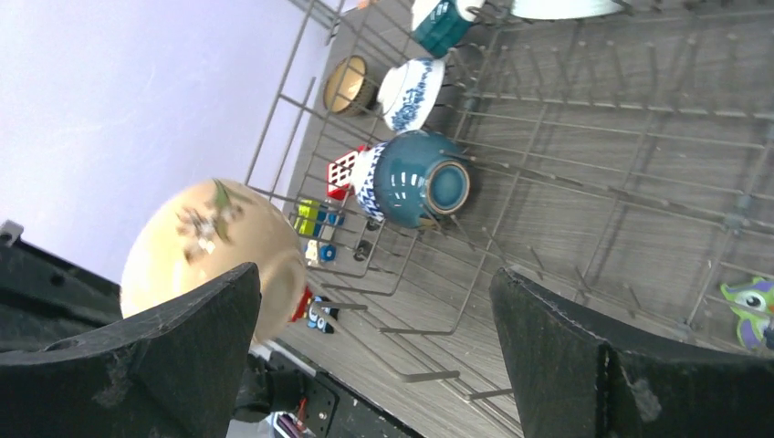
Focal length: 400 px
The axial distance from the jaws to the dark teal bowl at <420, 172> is 23.9 centimetres.
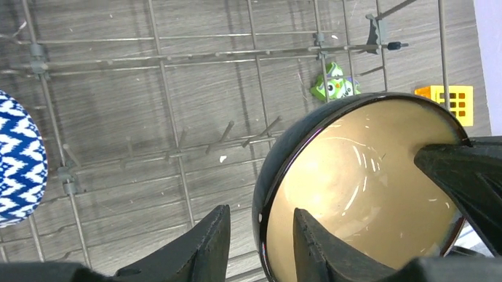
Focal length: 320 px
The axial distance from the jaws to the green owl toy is 29.1 centimetres.
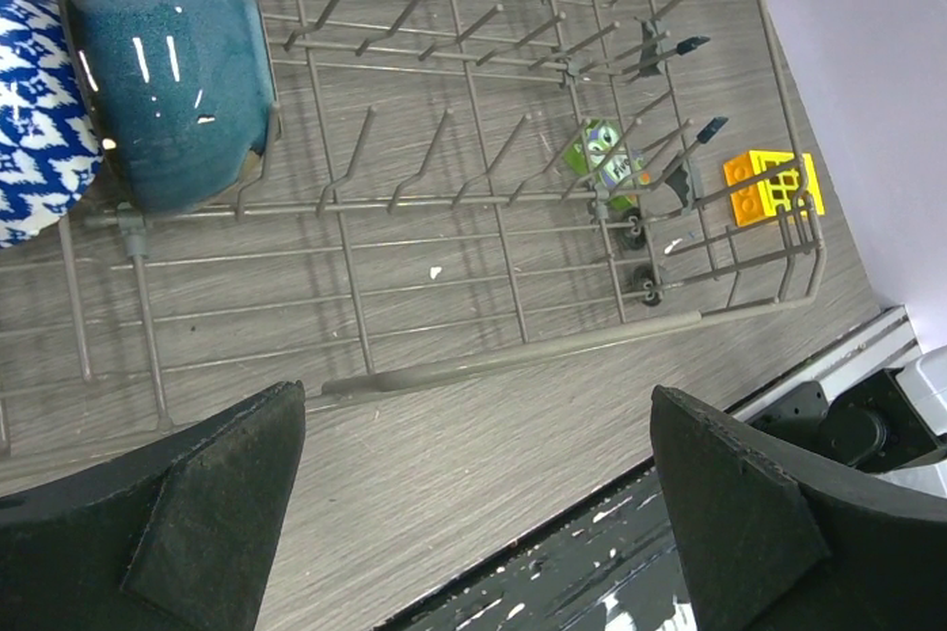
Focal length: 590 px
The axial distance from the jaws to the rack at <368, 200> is 23.3 centimetres.
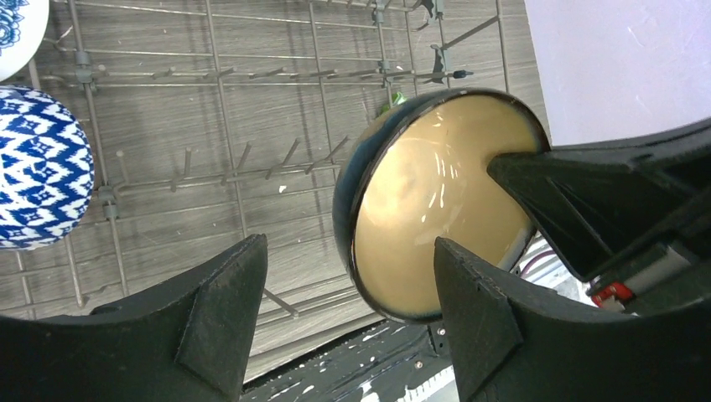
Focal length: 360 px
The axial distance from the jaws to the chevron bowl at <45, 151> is 8.5 centimetres.
